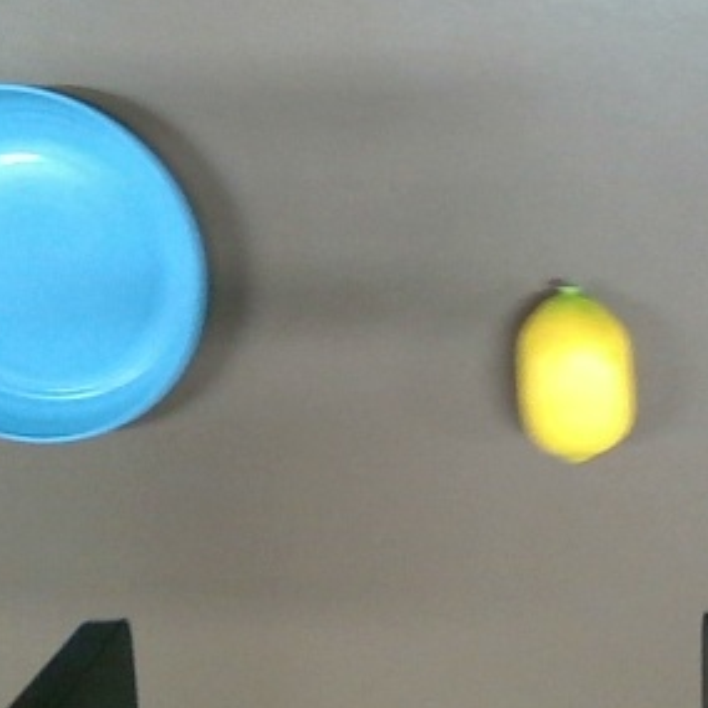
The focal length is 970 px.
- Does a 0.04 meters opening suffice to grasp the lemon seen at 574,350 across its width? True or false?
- false
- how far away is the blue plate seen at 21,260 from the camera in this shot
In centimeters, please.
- 52.8 centimeters
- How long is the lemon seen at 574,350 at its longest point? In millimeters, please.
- 90 millimeters
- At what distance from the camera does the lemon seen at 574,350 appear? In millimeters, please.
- 478 millimeters
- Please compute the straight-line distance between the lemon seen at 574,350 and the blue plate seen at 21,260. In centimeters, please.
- 30.7 centimeters
